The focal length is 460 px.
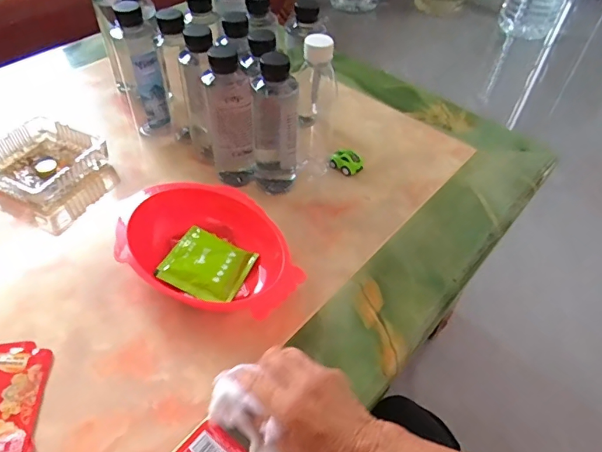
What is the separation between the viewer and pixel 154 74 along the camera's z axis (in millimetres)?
601

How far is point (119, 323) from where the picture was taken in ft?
1.53

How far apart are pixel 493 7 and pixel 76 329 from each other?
197.5cm

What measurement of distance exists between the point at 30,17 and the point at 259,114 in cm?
86.8

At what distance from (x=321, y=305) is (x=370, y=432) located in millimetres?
162

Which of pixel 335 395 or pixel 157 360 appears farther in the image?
pixel 157 360

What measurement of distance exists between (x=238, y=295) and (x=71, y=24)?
0.94 m

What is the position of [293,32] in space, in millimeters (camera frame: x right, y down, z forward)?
(-10, -252, 603)

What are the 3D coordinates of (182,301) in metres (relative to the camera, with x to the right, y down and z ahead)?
(-0.122, 0.078, 0.477)

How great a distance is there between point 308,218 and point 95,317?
0.26 meters

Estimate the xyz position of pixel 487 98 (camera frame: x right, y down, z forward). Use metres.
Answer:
(0.828, -0.565, 2.053)

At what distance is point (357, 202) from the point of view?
1.981ft

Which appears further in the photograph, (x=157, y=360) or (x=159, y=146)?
(x=159, y=146)

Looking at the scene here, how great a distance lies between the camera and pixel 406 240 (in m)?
0.56

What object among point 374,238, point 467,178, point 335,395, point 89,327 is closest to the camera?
point 335,395

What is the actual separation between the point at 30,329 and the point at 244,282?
0.21m

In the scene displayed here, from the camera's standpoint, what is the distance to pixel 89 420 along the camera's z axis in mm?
405

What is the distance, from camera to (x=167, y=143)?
66.6 centimetres

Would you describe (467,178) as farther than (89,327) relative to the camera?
Yes

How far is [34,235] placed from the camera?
21.49 inches

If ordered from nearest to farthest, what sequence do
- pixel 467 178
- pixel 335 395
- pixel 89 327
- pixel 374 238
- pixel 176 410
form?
pixel 335 395
pixel 176 410
pixel 89 327
pixel 374 238
pixel 467 178

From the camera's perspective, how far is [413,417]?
1.712 ft

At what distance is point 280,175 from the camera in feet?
1.97
